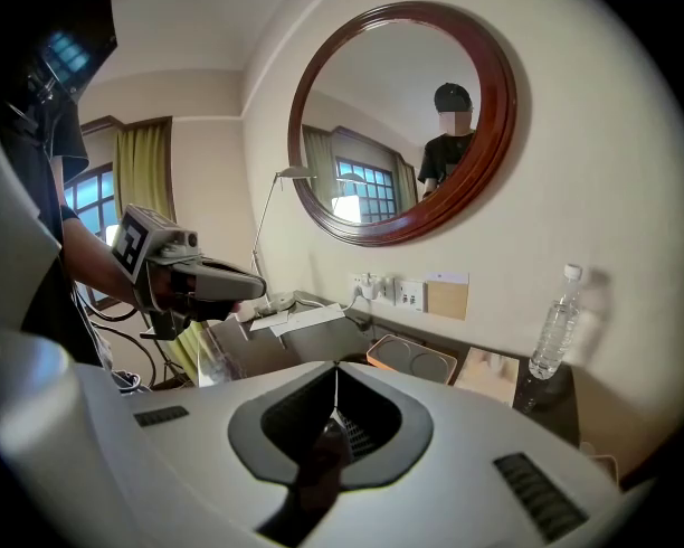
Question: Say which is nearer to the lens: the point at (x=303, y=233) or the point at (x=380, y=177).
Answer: the point at (x=380, y=177)

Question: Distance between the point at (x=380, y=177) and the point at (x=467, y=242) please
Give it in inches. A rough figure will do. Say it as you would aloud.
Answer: eleven inches

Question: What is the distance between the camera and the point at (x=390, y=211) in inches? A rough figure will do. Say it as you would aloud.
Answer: seventeen inches

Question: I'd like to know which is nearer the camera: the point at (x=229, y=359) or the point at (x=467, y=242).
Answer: the point at (x=467, y=242)

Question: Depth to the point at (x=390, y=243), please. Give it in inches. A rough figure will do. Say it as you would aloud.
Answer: seventeen inches

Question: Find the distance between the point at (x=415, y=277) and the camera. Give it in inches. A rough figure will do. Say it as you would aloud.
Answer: seventeen inches

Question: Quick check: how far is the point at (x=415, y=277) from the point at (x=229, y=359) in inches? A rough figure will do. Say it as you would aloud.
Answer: twenty-three inches

